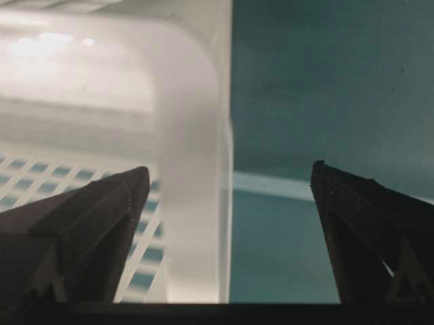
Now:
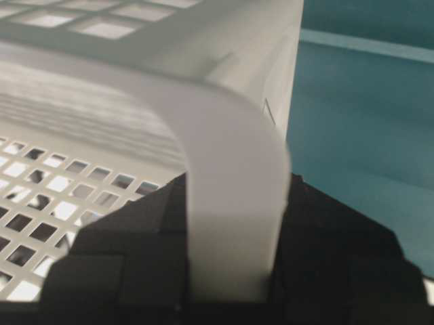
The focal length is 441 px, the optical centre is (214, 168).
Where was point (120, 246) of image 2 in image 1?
moved
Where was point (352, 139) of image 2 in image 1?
hidden
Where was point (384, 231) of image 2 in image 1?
on the gripper
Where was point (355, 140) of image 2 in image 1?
hidden
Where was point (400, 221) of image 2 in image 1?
out of view
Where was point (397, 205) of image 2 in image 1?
out of view
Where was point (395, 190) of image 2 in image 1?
out of view
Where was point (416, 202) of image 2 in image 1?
out of view
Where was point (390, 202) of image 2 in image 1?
out of view
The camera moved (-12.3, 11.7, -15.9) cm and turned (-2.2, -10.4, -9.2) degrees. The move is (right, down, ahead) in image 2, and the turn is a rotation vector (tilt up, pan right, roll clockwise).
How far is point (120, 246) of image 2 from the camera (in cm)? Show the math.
In image 1: it moved, so can't triangulate
Estimated depth ~ 9.2 cm
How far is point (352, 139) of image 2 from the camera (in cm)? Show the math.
In image 1: hidden, so can't triangulate
Estimated depth ~ 50.8 cm
